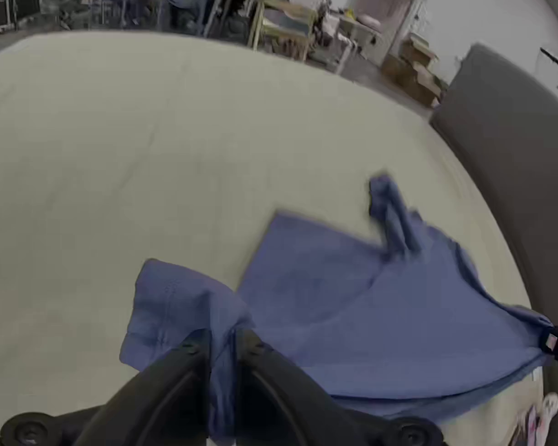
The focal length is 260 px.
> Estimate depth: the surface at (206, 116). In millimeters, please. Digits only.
459
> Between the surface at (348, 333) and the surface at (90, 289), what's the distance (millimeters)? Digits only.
252
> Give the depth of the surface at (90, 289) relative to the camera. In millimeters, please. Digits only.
206
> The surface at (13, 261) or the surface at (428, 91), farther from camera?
surface at (428, 91)
